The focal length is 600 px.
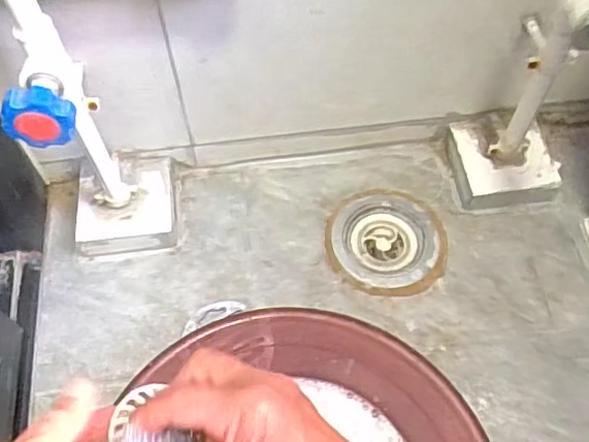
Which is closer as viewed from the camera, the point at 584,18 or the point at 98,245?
the point at 584,18

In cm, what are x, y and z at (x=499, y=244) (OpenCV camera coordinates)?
(23.0, 2.6, 68.6)

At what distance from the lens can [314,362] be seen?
563 mm

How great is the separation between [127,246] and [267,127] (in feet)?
0.68

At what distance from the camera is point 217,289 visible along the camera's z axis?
654 mm

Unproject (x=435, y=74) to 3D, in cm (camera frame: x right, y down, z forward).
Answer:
(15.3, -15.8, 66.0)

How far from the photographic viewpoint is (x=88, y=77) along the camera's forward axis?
0.58 metres

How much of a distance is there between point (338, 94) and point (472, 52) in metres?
0.15

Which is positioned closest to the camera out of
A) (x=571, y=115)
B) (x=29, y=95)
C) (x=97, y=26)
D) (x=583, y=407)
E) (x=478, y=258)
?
(x=29, y=95)

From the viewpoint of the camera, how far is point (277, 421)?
0.30m

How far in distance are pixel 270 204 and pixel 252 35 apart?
0.21m

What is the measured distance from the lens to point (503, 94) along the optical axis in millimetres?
707

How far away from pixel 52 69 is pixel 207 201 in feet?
0.86

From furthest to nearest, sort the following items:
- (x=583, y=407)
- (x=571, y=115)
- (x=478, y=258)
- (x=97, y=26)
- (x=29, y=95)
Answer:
(x=571, y=115), (x=478, y=258), (x=583, y=407), (x=97, y=26), (x=29, y=95)

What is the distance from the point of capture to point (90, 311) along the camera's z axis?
641mm

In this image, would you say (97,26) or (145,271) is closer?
(97,26)

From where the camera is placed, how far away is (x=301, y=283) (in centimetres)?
66.3

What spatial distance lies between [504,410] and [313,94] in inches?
14.75

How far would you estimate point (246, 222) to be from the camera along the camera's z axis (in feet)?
2.30

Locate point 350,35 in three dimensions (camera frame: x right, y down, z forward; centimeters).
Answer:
(5.4, -17.9, 58.6)

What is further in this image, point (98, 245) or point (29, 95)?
point (98, 245)

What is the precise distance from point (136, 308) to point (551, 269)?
45.8 centimetres

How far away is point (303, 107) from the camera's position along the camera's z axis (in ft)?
2.22
